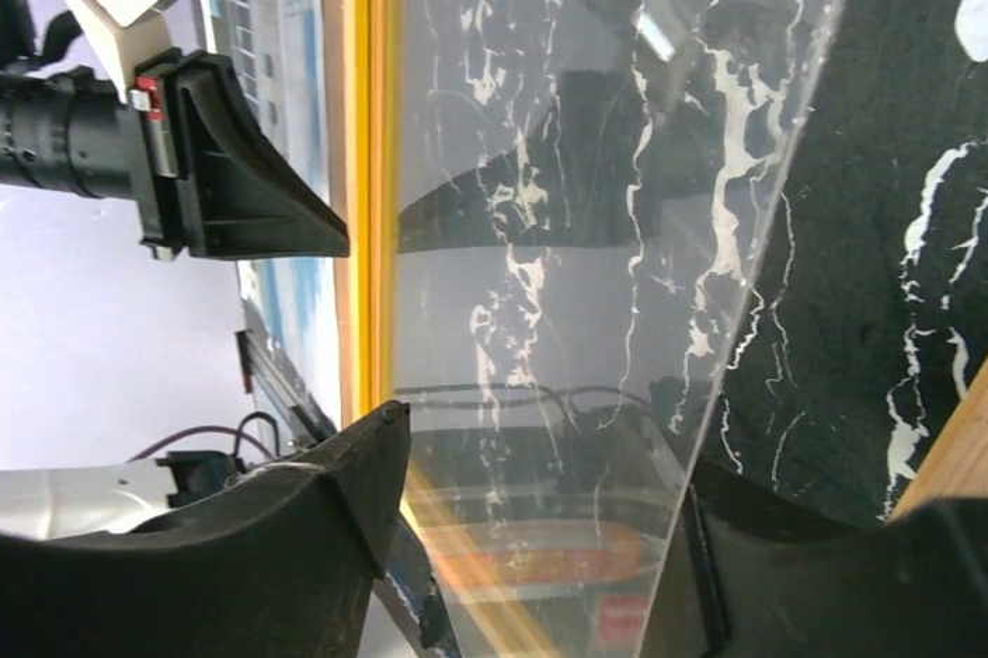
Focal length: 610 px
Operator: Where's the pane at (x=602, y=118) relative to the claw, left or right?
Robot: right
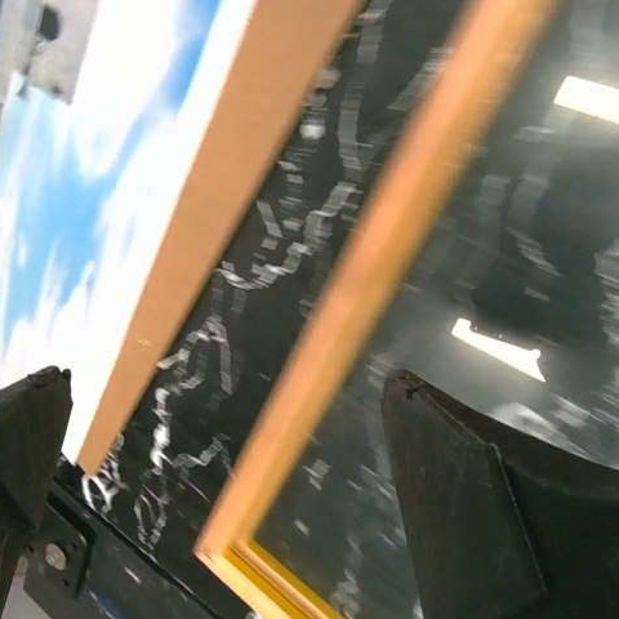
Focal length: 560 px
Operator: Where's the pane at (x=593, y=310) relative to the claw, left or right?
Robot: right
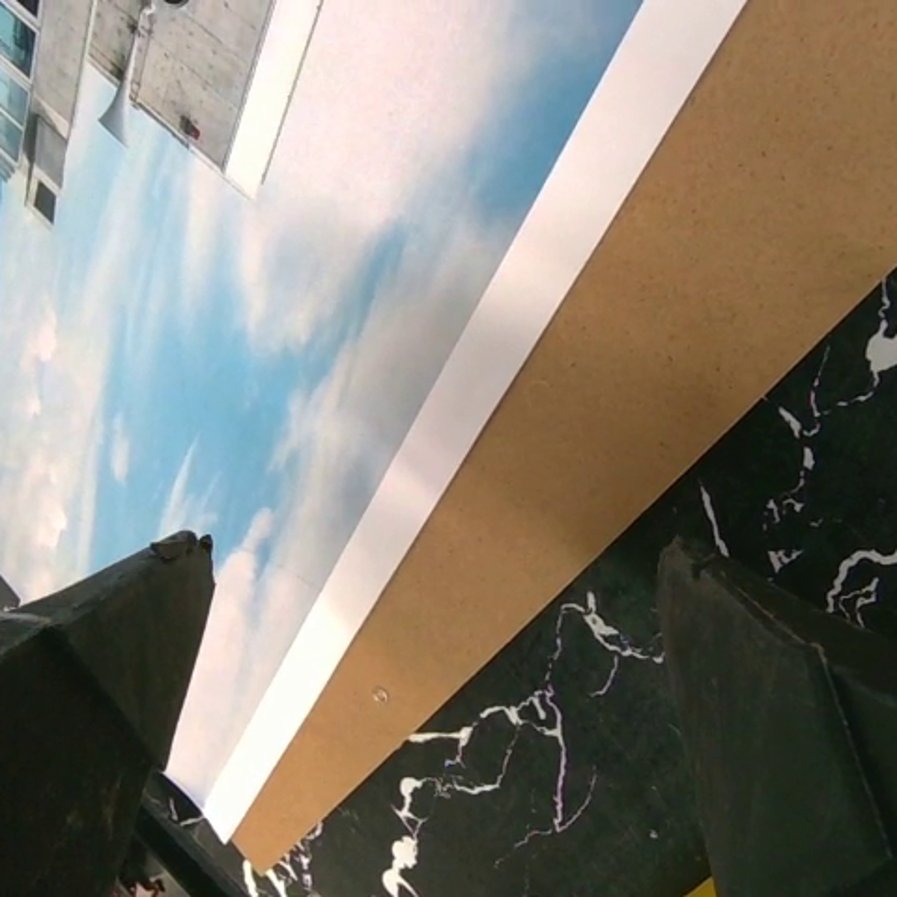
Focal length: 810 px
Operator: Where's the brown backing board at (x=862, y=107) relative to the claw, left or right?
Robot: right
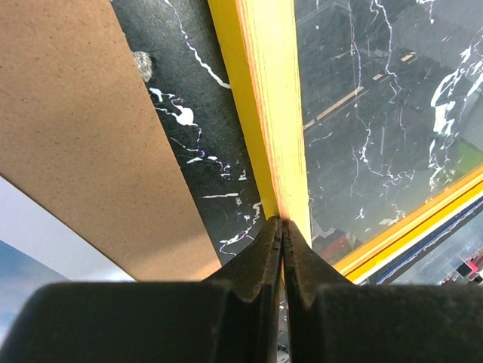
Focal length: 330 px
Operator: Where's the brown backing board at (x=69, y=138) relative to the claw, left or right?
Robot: left
